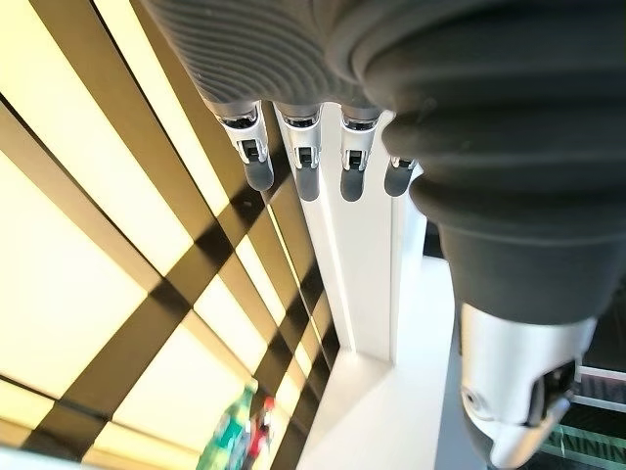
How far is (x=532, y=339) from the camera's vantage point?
73 mm

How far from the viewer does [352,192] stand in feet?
0.65

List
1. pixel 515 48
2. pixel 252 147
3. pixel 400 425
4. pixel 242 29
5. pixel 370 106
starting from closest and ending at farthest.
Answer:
pixel 515 48, pixel 242 29, pixel 370 106, pixel 252 147, pixel 400 425

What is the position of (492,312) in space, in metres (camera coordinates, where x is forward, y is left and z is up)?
(0.074, -0.042, -0.014)

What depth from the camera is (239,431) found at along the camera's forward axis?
2.507 feet

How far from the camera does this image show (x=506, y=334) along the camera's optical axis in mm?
75

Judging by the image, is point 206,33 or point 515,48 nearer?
point 515,48

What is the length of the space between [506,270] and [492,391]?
0.136 feet

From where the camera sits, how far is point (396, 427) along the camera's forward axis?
157.4 centimetres

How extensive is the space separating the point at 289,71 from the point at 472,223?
0.06m

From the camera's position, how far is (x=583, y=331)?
7.0cm

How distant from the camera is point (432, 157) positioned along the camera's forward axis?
6.2 cm

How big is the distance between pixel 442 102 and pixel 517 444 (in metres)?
0.10

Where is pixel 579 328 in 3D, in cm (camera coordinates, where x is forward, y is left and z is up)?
(6.9, -5.8, -1.7)

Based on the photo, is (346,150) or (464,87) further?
(346,150)

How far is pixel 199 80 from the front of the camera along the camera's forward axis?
9.2 centimetres

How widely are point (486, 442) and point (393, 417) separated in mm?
1740

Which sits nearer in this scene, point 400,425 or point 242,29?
point 242,29

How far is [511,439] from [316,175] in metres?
0.15

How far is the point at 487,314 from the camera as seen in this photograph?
75 mm

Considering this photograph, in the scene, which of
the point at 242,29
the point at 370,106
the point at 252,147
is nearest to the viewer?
the point at 242,29

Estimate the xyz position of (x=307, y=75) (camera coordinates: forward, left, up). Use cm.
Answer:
(8.2, 0.3, 4.7)

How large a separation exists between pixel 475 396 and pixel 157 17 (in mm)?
131
